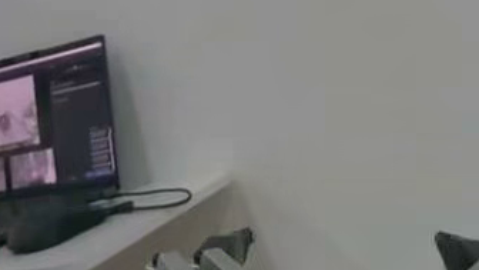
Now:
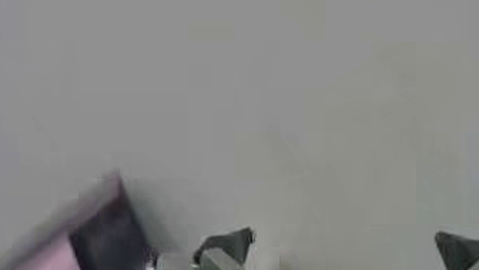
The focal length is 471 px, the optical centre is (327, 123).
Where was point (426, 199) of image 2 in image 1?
[384, 179]
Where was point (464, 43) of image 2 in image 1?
out of view
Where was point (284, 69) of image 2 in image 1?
[304, 3]
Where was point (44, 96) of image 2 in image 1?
out of view
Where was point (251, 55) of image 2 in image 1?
out of view
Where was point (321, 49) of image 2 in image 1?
[347, 0]
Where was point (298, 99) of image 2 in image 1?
[306, 38]
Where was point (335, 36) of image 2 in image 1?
out of view
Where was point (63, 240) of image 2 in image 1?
[28, 75]
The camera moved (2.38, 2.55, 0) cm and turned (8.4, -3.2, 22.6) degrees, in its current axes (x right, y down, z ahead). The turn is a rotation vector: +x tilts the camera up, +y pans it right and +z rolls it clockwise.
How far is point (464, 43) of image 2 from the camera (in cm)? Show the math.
Match in image 1: out of view, so can't triangulate
Estimated depth ≈ 64.7 cm
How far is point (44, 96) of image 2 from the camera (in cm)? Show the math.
Match in image 1: out of view, so can't triangulate
Estimated depth ≈ 85.4 cm
